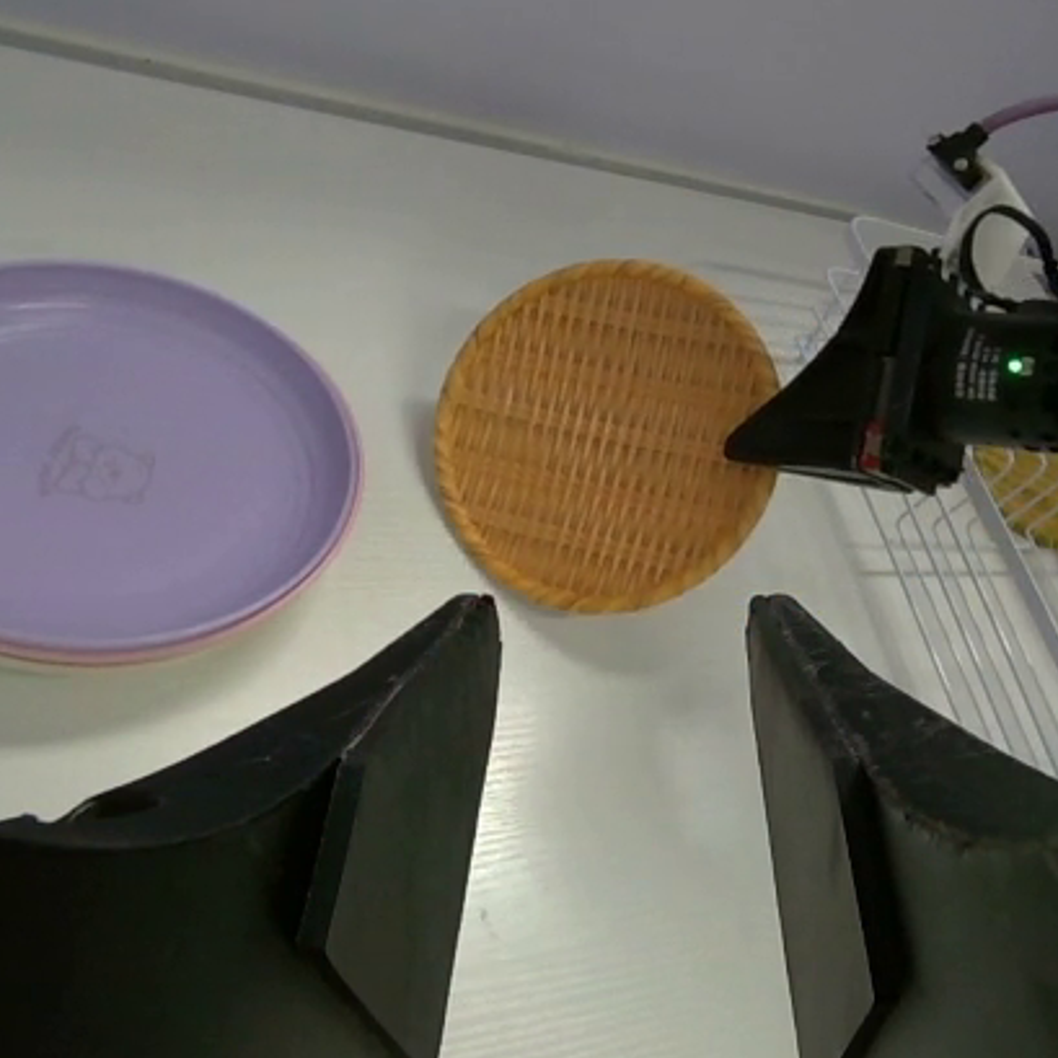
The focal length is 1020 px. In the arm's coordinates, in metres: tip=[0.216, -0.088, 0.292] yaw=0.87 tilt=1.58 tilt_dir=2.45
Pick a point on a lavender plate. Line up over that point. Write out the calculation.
Lavender plate: pixel (86, 461)
Where the gripper would land: (294, 1020)
Error right in the picture ≈ -0.129 m
Error up in the picture ≈ 0.192 m
Picture right, in the arm's axes = (cos(yaw), sin(yaw)) = (cos(0.87), sin(0.87)) = (0.645, 0.764)
Picture up, in the arm's axes = (-sin(yaw), cos(yaw)) = (-0.764, 0.645)
Move = error right * picture right + error up * picture up = -0.129 * (0.645, 0.764) + 0.192 * (-0.764, 0.645) = (-0.230, 0.025) m
Target = tip + move = (0.216, -0.088) + (-0.230, 0.025) = (-0.014, -0.063) m
Length of the move = sqrt((-0.230)^2 + 0.025^2) = 0.231 m
Lined up already (within 0.02 m)? 0.231 >= 0.02, so no
